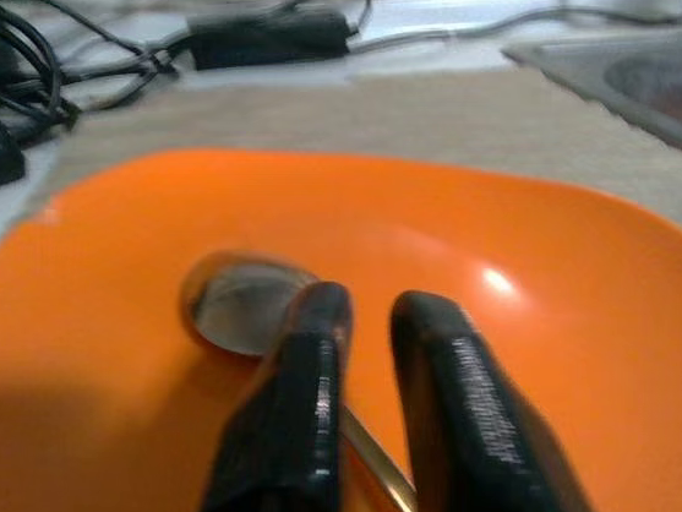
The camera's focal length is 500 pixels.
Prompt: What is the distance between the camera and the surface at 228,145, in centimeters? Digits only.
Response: 27.8

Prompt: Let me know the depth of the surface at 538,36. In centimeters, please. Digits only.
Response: 47.1

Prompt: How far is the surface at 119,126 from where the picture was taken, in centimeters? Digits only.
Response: 30.4

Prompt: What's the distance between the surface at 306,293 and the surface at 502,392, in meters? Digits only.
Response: 0.046

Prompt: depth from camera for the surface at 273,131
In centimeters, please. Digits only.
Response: 29.2

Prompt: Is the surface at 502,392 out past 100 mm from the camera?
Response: no

